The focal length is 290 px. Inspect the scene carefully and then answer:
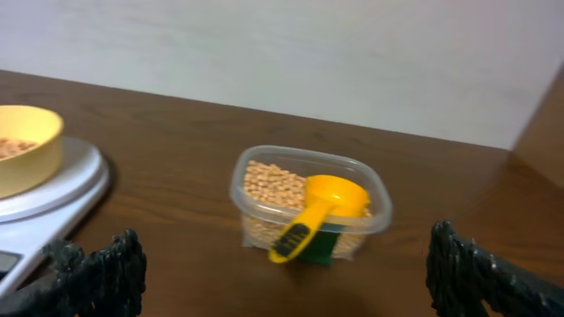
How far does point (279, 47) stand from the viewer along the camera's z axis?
0.55 metres

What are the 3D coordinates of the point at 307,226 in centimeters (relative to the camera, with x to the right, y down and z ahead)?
(2.3, 5.6, 23.0)

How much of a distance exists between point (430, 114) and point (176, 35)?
21.27 inches

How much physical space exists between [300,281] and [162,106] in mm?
438

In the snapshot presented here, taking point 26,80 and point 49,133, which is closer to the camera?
point 49,133

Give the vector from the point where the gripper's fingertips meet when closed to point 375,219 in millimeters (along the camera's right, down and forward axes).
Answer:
(89, 23, 167)

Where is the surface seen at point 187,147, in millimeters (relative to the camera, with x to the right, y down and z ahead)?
(-145, -15, 452)

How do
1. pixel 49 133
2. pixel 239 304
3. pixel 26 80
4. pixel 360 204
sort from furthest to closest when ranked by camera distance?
pixel 26 80 > pixel 49 133 > pixel 360 204 > pixel 239 304

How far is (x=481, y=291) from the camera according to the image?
6.5 cm

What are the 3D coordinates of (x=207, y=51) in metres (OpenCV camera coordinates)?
(-0.139, -0.205, 0.555)

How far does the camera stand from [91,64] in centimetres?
57.4

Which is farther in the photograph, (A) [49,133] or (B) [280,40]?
(B) [280,40]

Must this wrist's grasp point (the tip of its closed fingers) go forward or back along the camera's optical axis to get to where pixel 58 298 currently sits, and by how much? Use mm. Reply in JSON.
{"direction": "back", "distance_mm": 32}

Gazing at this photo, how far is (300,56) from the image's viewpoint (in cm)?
55.5

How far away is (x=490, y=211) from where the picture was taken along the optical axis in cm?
42.6

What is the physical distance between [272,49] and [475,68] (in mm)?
400

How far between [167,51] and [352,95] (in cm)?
37.9

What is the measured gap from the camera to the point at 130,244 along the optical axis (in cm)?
9.0

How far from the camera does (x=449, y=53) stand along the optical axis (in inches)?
21.42

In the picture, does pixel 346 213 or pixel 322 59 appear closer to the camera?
pixel 346 213

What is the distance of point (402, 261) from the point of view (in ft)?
1.05

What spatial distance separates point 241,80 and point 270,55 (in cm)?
7.7

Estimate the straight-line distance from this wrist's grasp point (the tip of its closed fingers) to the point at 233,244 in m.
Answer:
0.23

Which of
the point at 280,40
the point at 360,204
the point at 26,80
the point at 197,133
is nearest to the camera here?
the point at 360,204

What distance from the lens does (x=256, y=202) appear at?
0.26 meters

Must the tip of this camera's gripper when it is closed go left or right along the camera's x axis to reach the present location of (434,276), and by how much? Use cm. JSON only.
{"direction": "right", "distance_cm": 4.6}

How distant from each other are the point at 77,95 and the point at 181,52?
21.8 centimetres
